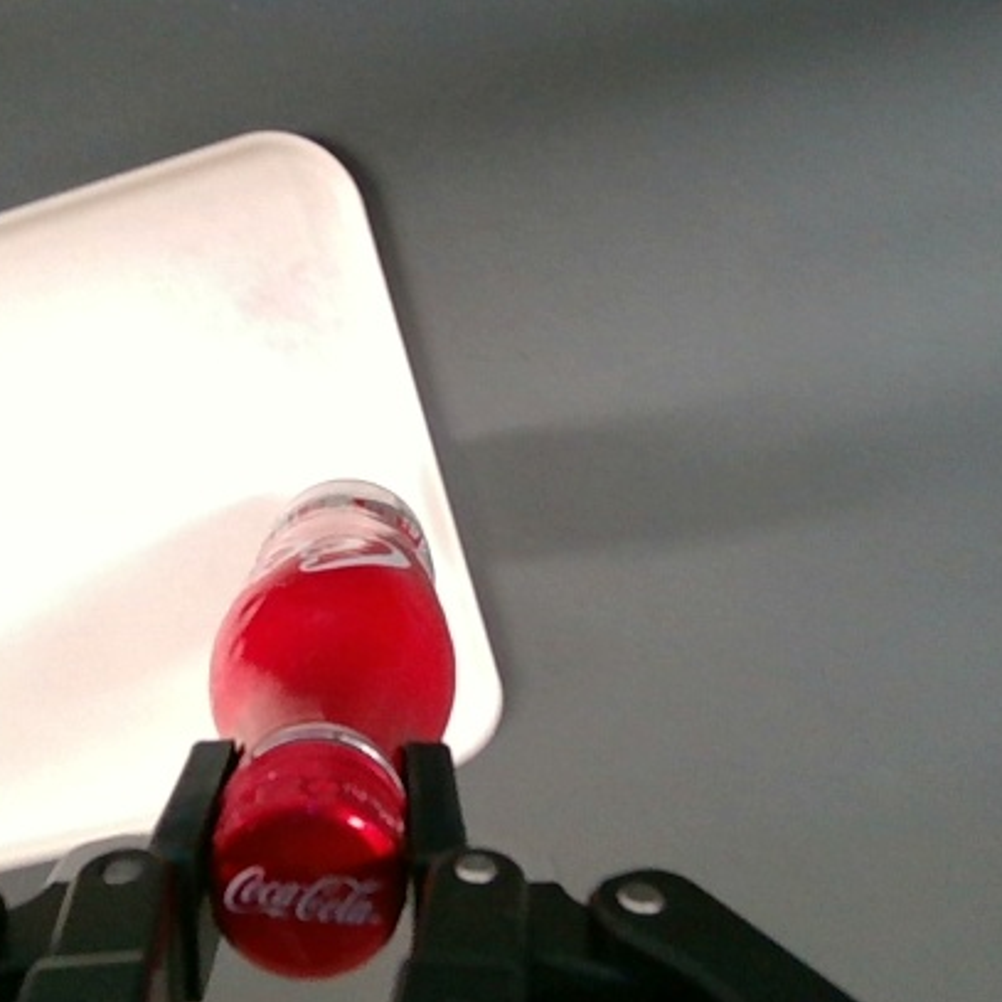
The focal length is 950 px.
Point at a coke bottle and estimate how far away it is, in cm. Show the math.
Location: (333, 668)
Opposite edges: (217, 728), (444, 728)
Apparent span = 444 - 217 = 227 px
Actual span ≈ 4.2 cm
Distance = focal length * actual span / apparent span = 950 * 4.2 / 227 = 17.6 cm
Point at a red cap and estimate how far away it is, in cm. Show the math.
Location: (311, 833)
Opposite edges: (308, 727), (308, 976)
Apparent span = 976 - 727 = 249 px
Actual span ≈ 3.2 cm
Distance = focal length * actual span / apparent span = 950 * 3.2 / 249 = 12.2 cm
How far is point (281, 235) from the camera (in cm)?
36.1
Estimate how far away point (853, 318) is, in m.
0.36
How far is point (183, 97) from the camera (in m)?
0.35
